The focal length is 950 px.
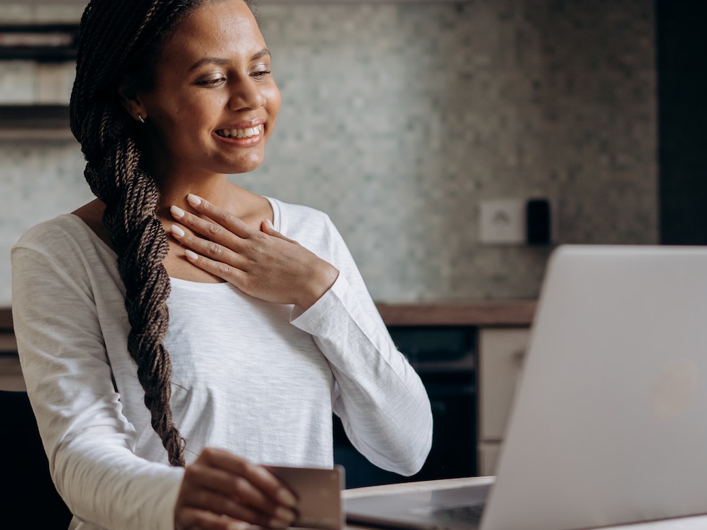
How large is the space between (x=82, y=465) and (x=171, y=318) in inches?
11.0

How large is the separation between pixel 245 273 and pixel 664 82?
1751 millimetres

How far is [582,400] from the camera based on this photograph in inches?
25.8

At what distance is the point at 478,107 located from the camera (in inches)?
101

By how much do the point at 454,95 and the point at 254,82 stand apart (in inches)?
57.1

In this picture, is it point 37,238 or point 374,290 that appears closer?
point 37,238

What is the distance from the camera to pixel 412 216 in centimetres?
255

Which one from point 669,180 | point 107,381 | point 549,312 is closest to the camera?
point 549,312

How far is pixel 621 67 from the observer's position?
259 cm

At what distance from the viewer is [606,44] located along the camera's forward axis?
2589mm

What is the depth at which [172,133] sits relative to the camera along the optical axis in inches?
46.2

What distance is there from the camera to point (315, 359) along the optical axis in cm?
117

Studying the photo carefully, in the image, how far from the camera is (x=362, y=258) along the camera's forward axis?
254 cm

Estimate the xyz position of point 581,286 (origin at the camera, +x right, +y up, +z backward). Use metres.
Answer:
(0.15, -0.01, -0.62)

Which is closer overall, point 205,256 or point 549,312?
point 549,312

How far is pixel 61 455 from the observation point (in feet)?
2.91

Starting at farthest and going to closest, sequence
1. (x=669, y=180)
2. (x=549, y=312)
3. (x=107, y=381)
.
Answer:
1. (x=669, y=180)
2. (x=107, y=381)
3. (x=549, y=312)

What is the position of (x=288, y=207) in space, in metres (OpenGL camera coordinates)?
(-0.09, 0.08, -1.34)

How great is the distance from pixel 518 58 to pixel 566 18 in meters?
0.17

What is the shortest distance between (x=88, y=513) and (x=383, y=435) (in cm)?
43

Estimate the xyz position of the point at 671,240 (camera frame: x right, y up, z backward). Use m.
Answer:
(0.83, 0.06, -2.50)

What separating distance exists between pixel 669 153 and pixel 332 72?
2.97 feet

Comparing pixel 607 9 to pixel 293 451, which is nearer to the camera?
pixel 293 451
